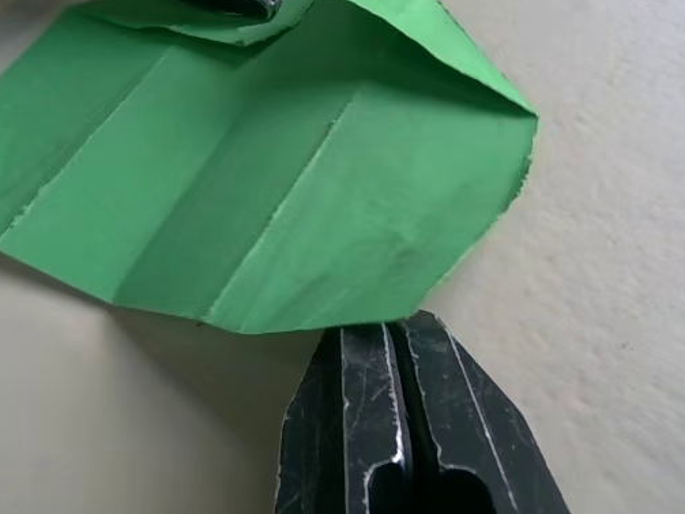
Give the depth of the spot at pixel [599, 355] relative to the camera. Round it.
10 cm
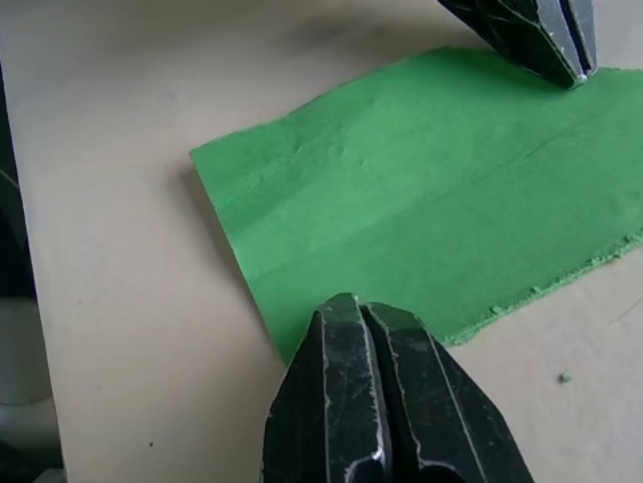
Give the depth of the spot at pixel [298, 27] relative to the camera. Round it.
17 cm
